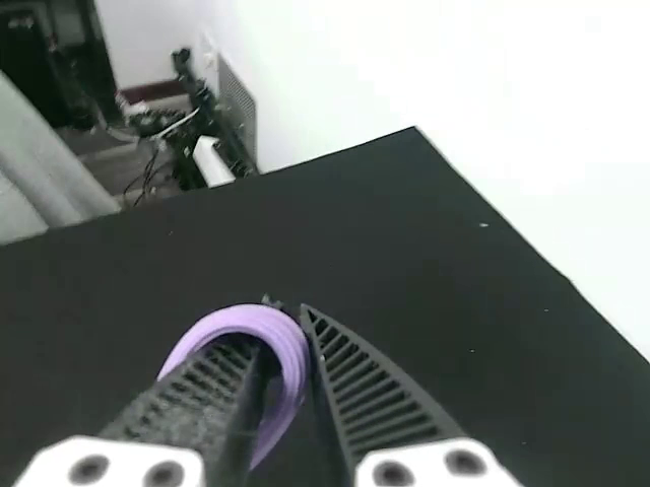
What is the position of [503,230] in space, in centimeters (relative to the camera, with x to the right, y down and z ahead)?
(21.1, -0.9, 52.6)

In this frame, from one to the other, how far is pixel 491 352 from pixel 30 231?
60.9cm

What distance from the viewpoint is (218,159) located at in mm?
1342

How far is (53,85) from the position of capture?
1552mm

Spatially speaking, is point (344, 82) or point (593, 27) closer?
point (593, 27)

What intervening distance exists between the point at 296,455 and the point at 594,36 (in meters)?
0.439

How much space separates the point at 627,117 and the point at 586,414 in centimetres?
26.4

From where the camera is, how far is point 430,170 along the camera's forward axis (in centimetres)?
58.2

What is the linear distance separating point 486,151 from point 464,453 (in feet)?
1.763

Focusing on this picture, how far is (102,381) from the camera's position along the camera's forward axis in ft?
1.293

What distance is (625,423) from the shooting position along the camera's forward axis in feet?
1.288

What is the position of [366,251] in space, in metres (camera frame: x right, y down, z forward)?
(0.051, 0.013, 0.496)

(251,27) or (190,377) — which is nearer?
(190,377)

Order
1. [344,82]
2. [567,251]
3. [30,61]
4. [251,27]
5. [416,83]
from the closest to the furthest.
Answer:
[567,251] < [416,83] < [344,82] < [251,27] < [30,61]

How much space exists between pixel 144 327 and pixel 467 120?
1.450 feet

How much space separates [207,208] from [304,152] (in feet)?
1.857

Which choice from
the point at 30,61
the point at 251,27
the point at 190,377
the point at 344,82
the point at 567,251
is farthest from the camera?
the point at 30,61

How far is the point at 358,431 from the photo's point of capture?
0.090 m

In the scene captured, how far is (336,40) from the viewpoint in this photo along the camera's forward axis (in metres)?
0.767

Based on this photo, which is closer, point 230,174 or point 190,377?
point 190,377

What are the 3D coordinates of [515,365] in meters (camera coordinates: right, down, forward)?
(0.180, 0.117, 0.422)

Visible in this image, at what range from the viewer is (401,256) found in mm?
495

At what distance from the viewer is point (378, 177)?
0.568 m
